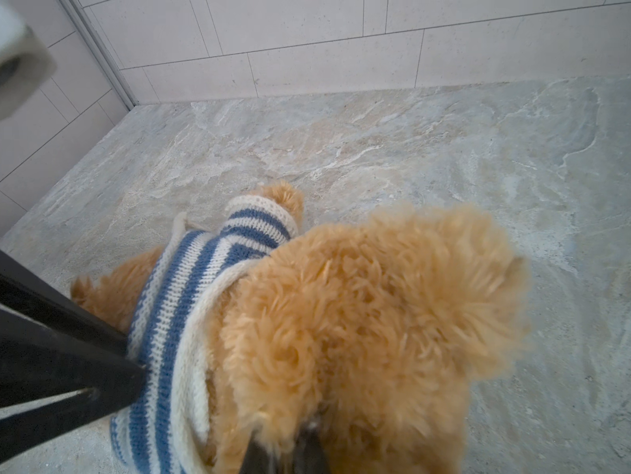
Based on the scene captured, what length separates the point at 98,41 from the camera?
24.07 inches

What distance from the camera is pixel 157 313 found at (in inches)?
4.14

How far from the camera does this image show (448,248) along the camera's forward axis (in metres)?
0.095

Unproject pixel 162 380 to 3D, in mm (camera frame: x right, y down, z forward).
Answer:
(-60, 53, 94)

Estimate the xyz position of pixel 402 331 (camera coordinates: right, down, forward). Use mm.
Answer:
(26, 28, 86)

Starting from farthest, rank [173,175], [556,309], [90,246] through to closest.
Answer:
[173,175], [90,246], [556,309]

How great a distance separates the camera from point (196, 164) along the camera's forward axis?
48.0cm

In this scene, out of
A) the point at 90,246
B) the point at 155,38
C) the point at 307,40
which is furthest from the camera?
the point at 155,38

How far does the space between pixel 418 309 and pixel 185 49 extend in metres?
0.725

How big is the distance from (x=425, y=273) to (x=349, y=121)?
0.443 metres

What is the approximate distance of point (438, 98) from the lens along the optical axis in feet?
1.600

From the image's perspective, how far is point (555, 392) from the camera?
8.98 inches

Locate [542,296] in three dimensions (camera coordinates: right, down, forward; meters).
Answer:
(0.205, 0.053, 0.274)

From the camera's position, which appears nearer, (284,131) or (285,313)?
(285,313)

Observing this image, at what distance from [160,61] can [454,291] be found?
78.8 cm

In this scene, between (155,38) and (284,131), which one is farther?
(155,38)

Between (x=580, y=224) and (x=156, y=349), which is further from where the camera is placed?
(x=580, y=224)

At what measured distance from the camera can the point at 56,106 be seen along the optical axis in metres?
0.561

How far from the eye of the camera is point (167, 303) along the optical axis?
10.6 cm

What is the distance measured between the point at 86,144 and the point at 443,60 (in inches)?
31.93

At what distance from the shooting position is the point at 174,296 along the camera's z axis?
0.106 meters

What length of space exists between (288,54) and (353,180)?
1.064 ft

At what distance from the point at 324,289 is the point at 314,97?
54.5 centimetres
